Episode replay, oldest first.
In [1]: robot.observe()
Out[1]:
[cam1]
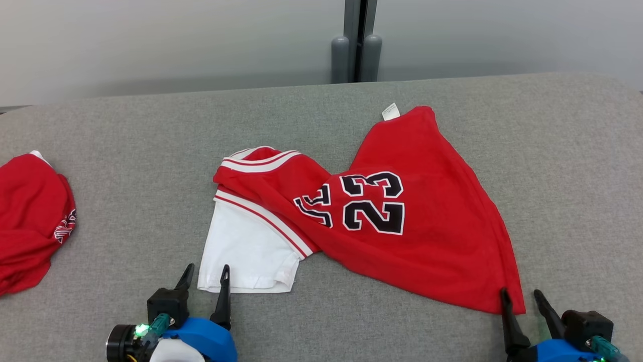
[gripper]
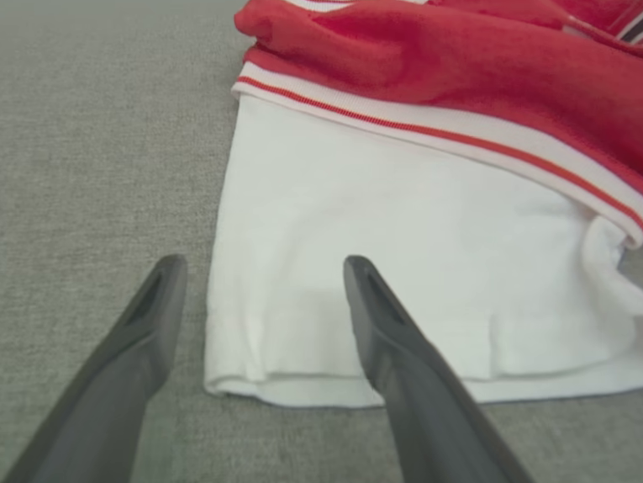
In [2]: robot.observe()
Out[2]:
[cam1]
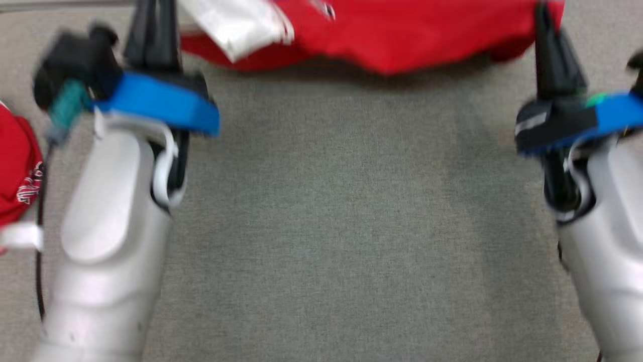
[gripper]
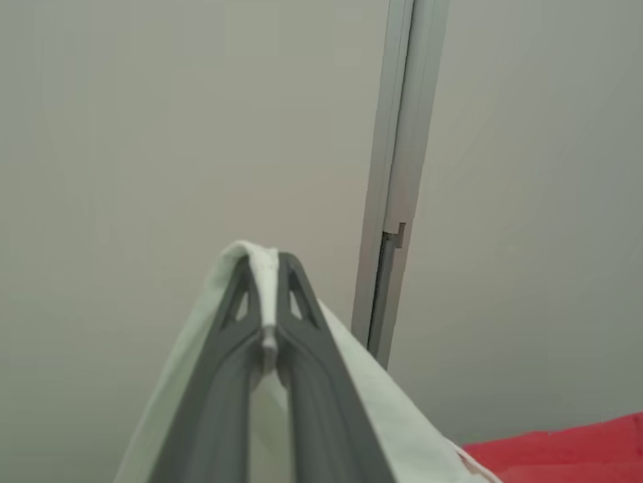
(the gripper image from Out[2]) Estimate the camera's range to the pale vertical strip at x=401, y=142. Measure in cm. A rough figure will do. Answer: ~50 centimeters
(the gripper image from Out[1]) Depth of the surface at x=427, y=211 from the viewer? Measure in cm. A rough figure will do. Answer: ~14 centimeters
